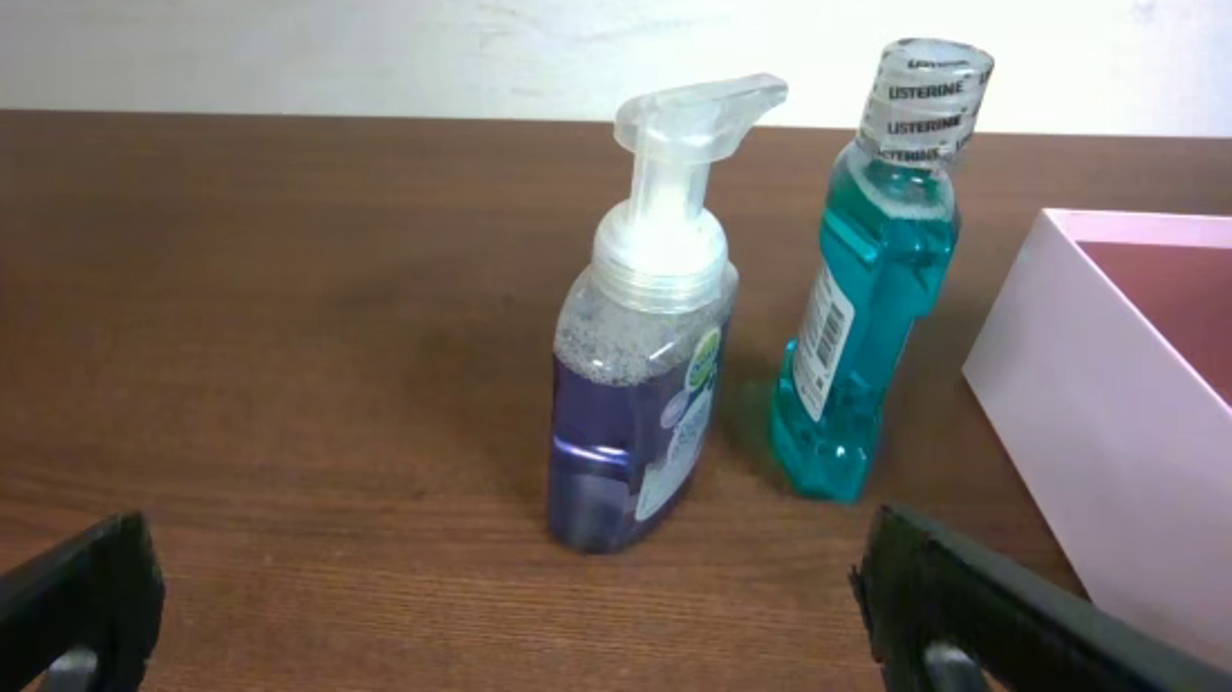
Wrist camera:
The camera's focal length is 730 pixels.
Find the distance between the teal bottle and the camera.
0.233 m.
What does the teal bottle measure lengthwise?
0.172 m.
